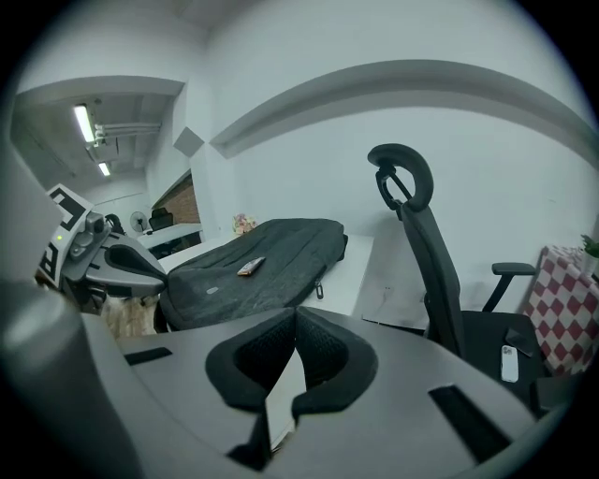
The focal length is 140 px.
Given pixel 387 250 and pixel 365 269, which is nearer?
pixel 365 269

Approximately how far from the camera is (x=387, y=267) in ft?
2.293

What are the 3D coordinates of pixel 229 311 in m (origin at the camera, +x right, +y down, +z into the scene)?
(-0.098, 0.106, 0.179)

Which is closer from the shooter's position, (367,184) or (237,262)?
(237,262)

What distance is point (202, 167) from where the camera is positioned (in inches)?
39.03

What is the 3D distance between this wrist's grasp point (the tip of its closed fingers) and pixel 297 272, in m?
0.119

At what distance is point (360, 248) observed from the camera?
435 millimetres

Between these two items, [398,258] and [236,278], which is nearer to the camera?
[236,278]

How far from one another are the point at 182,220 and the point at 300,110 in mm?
2591

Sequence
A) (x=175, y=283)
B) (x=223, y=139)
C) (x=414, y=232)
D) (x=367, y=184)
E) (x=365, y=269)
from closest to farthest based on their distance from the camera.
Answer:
1. (x=414, y=232)
2. (x=175, y=283)
3. (x=365, y=269)
4. (x=367, y=184)
5. (x=223, y=139)

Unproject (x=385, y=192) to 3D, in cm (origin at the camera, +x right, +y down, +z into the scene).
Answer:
(24.9, -13.0, 35.9)

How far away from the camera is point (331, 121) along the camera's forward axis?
59.8cm

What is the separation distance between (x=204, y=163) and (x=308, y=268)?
49.71 inches

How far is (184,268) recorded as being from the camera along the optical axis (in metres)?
0.281

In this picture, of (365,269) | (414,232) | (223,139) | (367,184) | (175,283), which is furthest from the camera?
(223,139)

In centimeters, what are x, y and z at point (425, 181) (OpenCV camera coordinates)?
(20.6, -9.2, 17.5)

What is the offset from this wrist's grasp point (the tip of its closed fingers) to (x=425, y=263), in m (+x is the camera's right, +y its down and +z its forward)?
(0.177, -0.019, 0.044)

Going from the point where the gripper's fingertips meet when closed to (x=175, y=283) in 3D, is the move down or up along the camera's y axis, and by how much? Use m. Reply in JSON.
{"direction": "down", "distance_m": 0.041}

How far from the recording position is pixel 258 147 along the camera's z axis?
87.0cm

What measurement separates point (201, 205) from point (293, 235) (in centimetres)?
122.7

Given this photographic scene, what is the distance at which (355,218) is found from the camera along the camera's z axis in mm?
713

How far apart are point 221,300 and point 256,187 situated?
932 mm

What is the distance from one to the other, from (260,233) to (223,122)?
94.6 cm

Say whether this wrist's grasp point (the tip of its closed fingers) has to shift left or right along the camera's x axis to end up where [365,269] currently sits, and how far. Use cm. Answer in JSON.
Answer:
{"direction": "right", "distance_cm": 16.9}

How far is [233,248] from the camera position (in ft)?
1.306

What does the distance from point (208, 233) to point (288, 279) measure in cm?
135.1

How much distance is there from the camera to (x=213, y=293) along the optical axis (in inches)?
9.05
